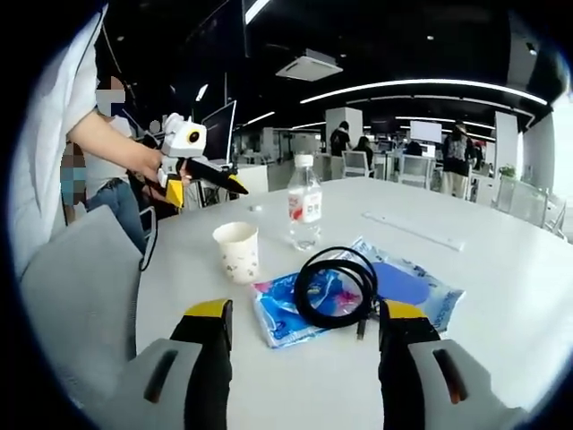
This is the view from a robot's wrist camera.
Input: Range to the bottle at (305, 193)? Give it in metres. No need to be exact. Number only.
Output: 0.31
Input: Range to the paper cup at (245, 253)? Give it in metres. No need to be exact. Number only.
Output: 0.24
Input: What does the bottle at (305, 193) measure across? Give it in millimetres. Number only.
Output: 56
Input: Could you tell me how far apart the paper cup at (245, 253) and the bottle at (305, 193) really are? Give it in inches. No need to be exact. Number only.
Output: 5
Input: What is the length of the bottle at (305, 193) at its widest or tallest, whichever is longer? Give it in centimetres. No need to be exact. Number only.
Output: 17
